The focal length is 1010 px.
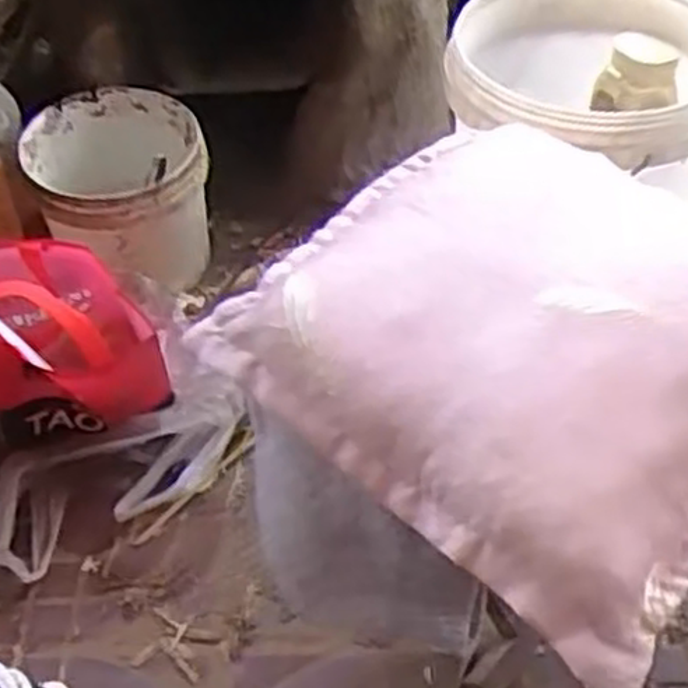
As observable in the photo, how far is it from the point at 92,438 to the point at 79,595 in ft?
0.568

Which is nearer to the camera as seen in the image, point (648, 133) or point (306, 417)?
point (306, 417)

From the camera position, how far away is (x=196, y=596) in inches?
40.92

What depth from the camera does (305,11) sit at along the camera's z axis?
123.1 cm

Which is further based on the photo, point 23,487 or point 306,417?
point 23,487

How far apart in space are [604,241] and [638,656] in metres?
0.332

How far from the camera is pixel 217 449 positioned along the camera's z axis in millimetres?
1071

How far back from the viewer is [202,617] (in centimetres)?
102.7

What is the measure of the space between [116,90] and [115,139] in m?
0.068

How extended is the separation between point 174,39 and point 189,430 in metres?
0.502

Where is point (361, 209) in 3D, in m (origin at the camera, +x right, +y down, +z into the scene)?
(0.015, -0.116, 0.879)

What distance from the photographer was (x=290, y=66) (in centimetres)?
128.4

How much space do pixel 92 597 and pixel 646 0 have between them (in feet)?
2.911

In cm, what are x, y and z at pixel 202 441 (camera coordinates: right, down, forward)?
(-15.2, 10.5, 109.8)

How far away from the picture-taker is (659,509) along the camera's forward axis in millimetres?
688

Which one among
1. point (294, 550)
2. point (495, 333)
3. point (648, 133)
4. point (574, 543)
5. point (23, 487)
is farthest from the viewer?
point (23, 487)

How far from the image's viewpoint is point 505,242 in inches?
31.89

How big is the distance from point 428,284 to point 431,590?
0.817ft

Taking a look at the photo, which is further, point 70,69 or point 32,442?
point 70,69

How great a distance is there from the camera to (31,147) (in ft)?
4.090

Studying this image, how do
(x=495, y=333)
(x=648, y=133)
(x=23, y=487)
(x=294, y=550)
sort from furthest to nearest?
(x=23, y=487) > (x=648, y=133) > (x=294, y=550) > (x=495, y=333)

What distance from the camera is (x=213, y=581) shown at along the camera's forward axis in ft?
3.468

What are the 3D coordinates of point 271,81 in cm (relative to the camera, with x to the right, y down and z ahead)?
(-8.9, -32.8, 129.8)
